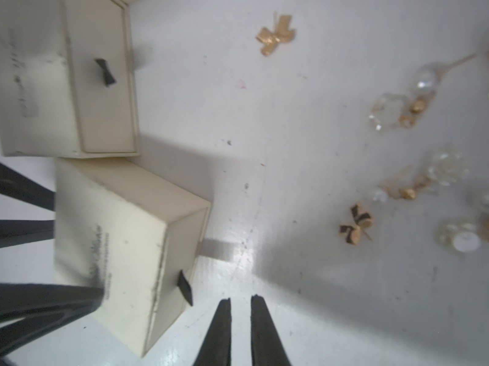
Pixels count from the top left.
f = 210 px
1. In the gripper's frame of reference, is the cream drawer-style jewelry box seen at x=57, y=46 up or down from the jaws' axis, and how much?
10.0 centimeters up
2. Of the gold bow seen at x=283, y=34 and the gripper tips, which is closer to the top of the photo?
the gold bow seen at x=283, y=34
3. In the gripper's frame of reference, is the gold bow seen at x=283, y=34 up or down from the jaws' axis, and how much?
10.3 centimeters up
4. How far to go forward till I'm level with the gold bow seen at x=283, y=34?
4.5 centimeters
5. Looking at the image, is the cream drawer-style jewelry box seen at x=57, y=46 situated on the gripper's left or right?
left
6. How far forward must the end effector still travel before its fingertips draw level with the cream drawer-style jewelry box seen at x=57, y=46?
5.1 centimeters
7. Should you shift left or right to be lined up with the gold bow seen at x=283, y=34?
right
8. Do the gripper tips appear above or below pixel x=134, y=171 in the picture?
below
